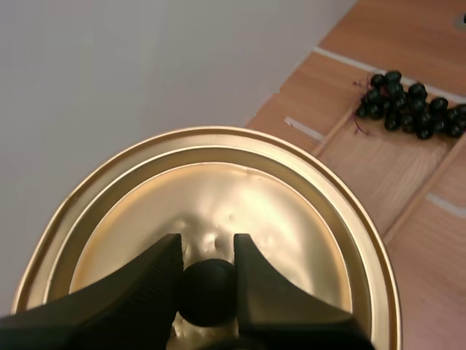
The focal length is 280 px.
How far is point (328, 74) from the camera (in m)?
0.585
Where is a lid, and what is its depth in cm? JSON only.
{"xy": [211, 184], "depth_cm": 15.0}
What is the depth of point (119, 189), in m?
0.146
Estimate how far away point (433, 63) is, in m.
0.530
